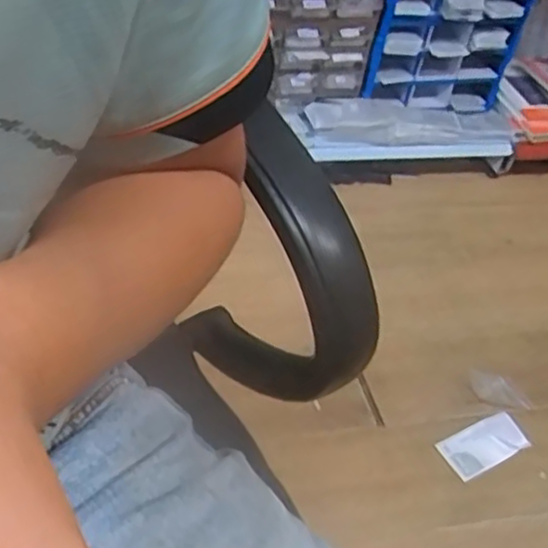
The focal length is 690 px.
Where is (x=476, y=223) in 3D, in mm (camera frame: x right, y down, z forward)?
(457, -114, 1629)

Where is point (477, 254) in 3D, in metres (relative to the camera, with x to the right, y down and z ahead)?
(0.436, -0.042, 1.536)

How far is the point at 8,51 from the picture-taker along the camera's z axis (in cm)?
20.7

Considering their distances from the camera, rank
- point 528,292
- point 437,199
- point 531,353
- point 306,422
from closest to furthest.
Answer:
1. point 306,422
2. point 531,353
3. point 528,292
4. point 437,199

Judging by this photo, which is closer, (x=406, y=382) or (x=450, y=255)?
(x=406, y=382)

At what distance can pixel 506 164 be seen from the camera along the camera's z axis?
1743 millimetres

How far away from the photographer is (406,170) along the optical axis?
5.741 feet

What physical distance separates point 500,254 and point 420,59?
19.88 inches

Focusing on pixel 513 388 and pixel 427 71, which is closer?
pixel 513 388

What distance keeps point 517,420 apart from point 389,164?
28.29 inches

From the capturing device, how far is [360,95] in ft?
5.39

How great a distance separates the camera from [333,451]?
115.0 cm

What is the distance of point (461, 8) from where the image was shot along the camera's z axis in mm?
1602

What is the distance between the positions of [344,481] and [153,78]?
95.0cm

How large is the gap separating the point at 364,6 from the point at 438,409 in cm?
89.1

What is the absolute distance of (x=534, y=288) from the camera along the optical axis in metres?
1.46

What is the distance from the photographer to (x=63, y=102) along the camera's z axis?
0.23 meters

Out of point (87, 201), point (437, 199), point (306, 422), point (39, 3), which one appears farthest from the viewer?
point (437, 199)

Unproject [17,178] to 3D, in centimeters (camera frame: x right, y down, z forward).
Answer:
(-8.8, -3.3, 23.4)

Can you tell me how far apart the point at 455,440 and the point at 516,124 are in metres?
0.93

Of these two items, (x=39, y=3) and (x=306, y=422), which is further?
(x=306, y=422)

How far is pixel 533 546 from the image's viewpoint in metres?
1.09

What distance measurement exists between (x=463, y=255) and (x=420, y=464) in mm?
542
